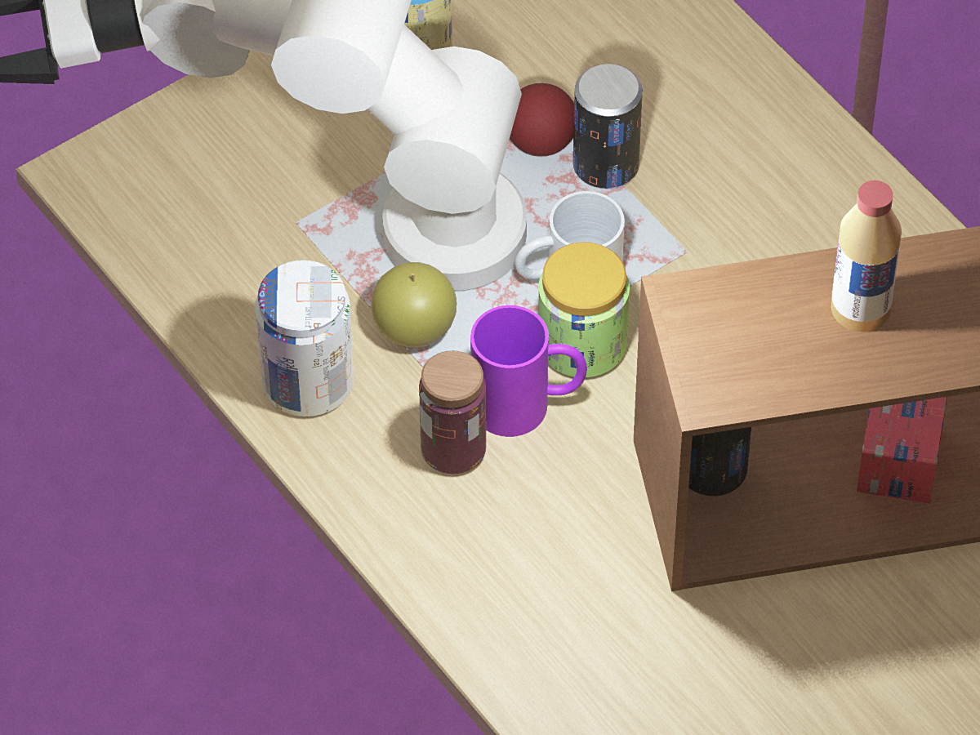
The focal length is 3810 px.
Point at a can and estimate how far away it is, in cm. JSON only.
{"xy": [607, 126], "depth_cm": 370.2}
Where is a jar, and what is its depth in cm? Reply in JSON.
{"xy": [585, 306], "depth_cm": 356.1}
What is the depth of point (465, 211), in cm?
362.2
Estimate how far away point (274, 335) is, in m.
3.531
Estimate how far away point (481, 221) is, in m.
3.685
